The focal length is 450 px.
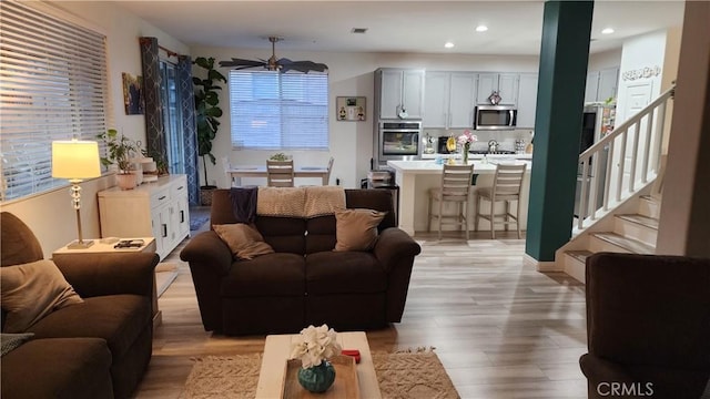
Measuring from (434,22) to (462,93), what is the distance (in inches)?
108

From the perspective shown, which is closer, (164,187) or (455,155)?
(164,187)

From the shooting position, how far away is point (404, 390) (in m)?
2.52

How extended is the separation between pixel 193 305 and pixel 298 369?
6.79 ft

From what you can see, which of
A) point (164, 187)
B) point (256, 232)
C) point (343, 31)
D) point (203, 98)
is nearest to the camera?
point (256, 232)

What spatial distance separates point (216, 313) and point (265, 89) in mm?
5799

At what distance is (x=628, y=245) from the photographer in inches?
167

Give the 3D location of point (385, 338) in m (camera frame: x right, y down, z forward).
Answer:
(0.21, 0.97, 3.14)

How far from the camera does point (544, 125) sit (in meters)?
4.46

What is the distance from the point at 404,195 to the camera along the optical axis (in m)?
5.80

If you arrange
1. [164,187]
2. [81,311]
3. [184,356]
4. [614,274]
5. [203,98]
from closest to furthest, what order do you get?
[614,274] < [81,311] < [184,356] < [164,187] < [203,98]

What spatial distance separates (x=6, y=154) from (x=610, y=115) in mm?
7477

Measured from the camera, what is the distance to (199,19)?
5.44 m

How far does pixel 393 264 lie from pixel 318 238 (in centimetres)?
76

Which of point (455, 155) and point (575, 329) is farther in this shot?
point (455, 155)

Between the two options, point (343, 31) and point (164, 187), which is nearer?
point (164, 187)

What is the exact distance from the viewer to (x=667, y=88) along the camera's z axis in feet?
19.6

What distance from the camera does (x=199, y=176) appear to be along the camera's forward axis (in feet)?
25.6

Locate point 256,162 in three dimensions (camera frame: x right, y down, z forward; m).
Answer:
(-1.79, -0.68, 8.24)

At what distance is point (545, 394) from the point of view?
99.3 inches

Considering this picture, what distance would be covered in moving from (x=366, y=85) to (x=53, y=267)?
6.52 metres

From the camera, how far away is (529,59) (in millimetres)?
8367

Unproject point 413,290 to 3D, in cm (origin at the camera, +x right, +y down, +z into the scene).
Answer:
(52, 82, 403)
